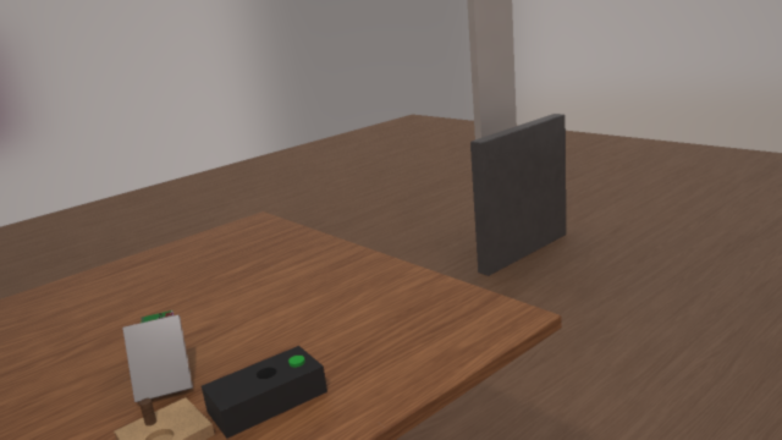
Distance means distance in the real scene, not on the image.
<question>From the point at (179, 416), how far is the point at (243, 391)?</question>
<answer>11.3 cm</answer>
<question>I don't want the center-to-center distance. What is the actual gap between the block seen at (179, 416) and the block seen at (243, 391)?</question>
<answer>1.1 cm</answer>
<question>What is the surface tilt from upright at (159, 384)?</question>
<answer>35 degrees</answer>
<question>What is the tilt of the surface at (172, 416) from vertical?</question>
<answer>90 degrees</answer>
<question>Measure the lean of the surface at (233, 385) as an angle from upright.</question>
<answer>90 degrees</answer>
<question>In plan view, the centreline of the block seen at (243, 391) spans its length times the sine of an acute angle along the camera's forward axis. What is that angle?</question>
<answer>34 degrees</answer>
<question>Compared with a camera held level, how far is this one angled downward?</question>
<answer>20 degrees</answer>
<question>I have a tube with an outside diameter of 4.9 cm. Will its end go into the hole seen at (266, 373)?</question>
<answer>no</answer>
